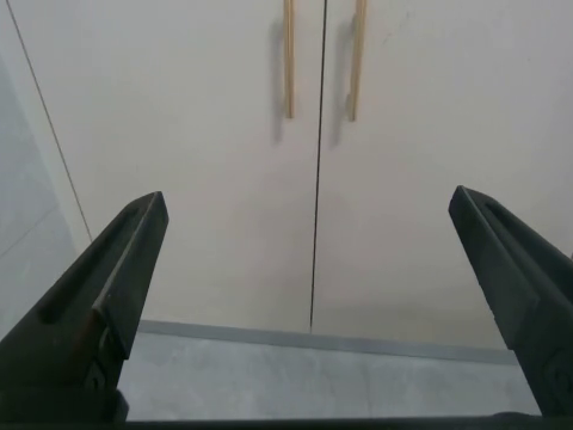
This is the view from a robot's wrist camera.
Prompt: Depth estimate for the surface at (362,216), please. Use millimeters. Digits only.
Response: 608

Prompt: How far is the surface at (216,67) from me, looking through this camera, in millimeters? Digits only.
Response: 502

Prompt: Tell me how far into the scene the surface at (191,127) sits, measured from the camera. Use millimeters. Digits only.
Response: 550

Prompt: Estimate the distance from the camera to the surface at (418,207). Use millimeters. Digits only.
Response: 590

